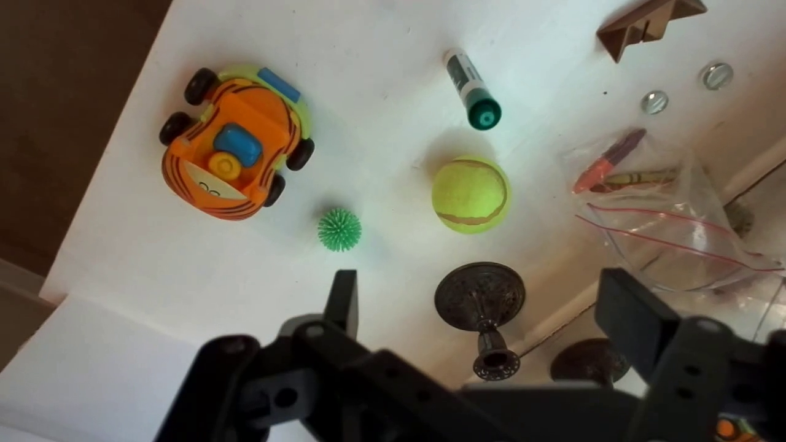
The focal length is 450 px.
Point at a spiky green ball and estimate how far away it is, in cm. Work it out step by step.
Position in the image: (339, 229)
Endpoints: (318, 222), (360, 236)
Size in pixels = sqrt((360 - 318)**2 + (236 - 222)**2) = 44 px
Physical size ~ 3.8 cm
Distance = focal length * physical size / size in pixels = 450 * 3.8 / 44 = 38.9 cm
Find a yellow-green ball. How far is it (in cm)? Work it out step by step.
Position in the image: (471, 194)
Endpoints: (431, 194), (510, 194)
Size in pixels = 510 - 431 = 79 px
Physical size ~ 6.0 cm
Distance = focal length * physical size / size in pixels = 450 * 6.0 / 79 = 34.2 cm
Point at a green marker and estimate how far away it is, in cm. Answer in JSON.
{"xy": [471, 89], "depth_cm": 25.2}
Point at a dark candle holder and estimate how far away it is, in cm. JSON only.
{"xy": [482, 313], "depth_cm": 44.1}
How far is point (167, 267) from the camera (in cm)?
43.9
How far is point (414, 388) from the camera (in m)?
0.09
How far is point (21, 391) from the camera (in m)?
0.53
